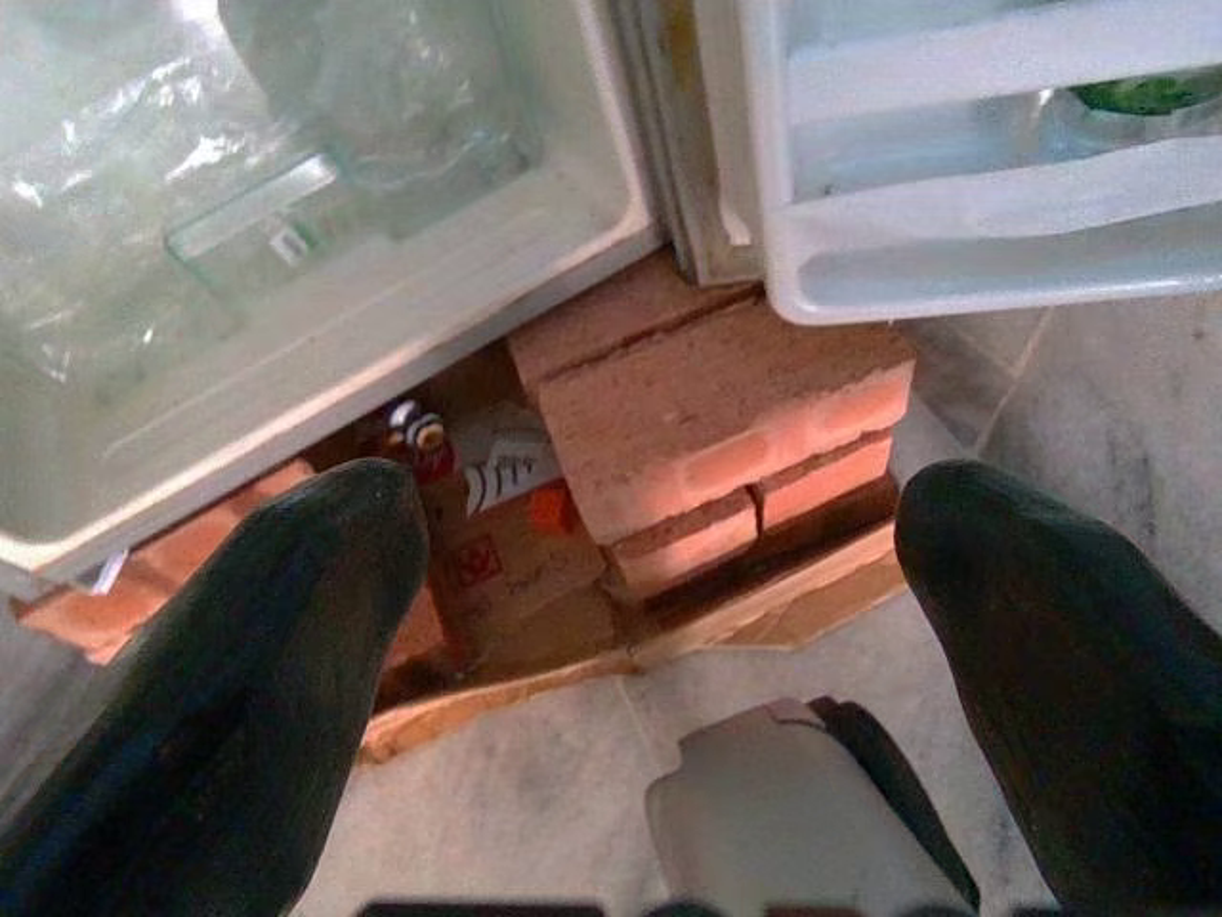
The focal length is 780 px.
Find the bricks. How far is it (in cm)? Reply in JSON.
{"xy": [707, 413], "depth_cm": 41.3}
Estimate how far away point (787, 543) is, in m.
0.494
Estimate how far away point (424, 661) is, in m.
0.526
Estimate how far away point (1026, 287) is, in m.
0.290
